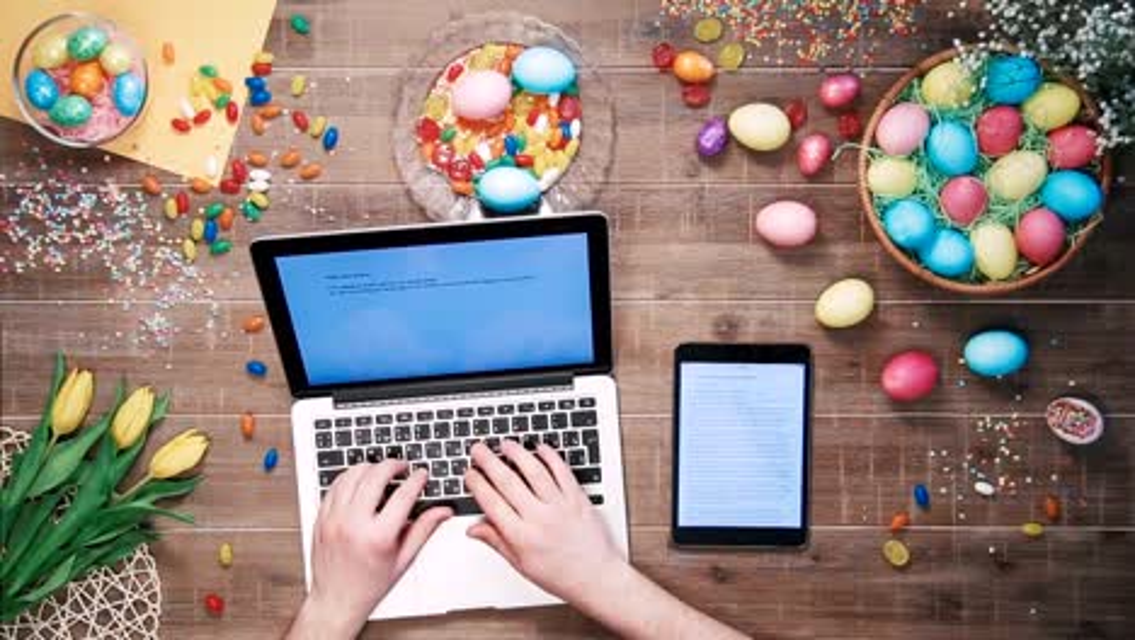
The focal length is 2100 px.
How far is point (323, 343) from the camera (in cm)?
198.2
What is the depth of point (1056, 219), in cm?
196.4
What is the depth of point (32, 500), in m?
2.073
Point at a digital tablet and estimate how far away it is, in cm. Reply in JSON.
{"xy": [740, 444], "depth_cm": 206.6}
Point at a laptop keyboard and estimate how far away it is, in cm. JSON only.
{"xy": [457, 440], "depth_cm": 202.5}
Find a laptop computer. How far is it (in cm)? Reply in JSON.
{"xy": [447, 374], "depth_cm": 201.6}
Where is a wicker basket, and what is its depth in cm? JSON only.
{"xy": [922, 270], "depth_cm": 200.0}
